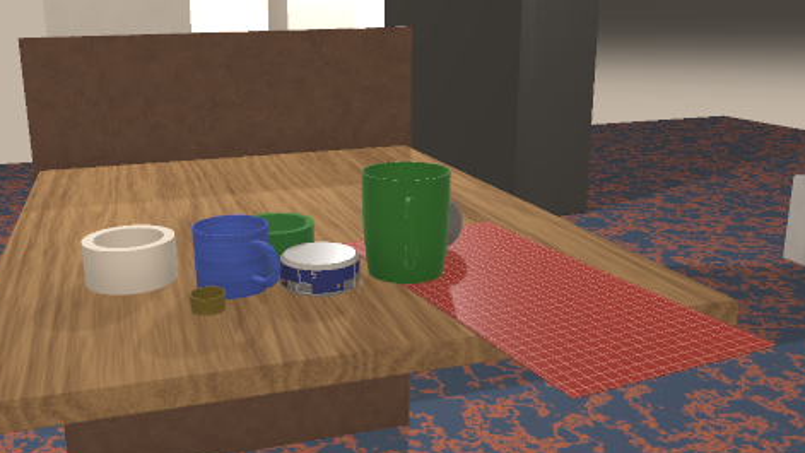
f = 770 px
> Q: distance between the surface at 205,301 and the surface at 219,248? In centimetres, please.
6
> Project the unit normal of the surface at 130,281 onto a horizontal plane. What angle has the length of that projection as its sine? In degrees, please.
90
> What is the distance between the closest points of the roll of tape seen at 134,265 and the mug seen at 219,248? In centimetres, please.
3
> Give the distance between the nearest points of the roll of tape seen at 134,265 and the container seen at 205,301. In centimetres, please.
7
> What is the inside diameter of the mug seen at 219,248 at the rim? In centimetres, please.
8
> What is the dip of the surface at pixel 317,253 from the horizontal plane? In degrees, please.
0
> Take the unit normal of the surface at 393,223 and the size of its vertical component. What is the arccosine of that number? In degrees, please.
88
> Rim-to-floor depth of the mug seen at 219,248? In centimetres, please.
6
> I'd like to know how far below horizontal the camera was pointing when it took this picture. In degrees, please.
16
